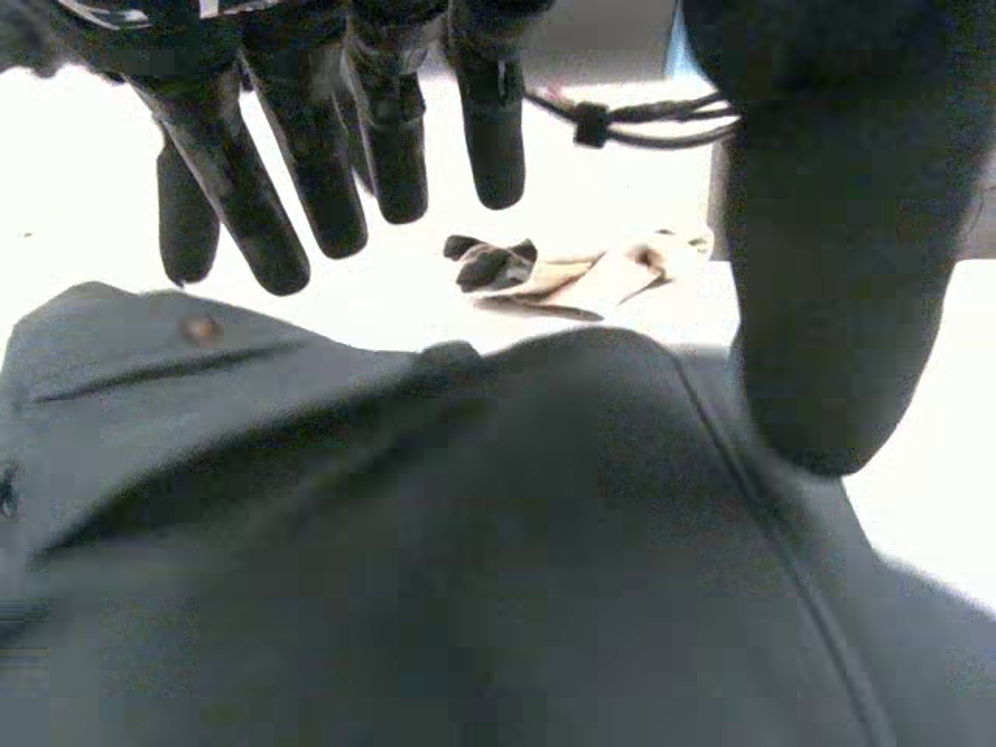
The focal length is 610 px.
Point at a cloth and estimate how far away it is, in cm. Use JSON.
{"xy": [582, 280], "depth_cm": 54.3}
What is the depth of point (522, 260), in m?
0.568
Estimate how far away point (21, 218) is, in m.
0.603
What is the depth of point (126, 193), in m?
0.661
